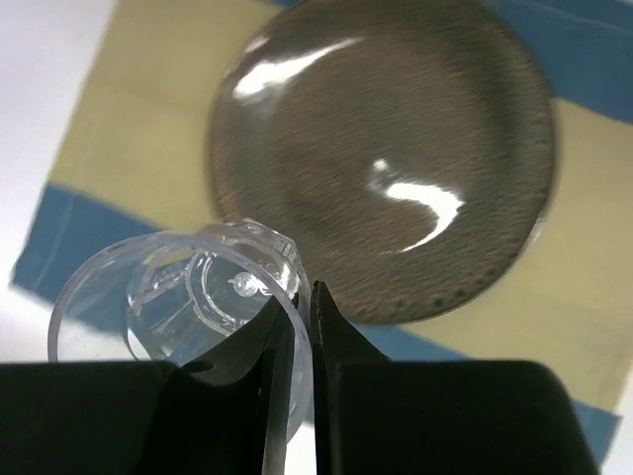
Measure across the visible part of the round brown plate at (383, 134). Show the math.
Real size ≈ 23.7 cm
Edges: (212, 161), (554, 161)
Size in the image = 554 − 212 = 342 px
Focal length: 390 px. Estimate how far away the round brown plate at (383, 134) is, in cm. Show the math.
Depth = focal length × real size ÷ size in the image = 390 × 23.7 ÷ 342 = 27.0 cm
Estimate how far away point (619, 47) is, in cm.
27.5
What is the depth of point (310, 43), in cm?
28.7
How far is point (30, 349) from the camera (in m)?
0.32
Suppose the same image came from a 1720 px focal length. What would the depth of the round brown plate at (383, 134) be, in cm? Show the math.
Depth = focal length × real size ÷ size in the image = 1720 × 23.7 ÷ 342 = 119.2 cm
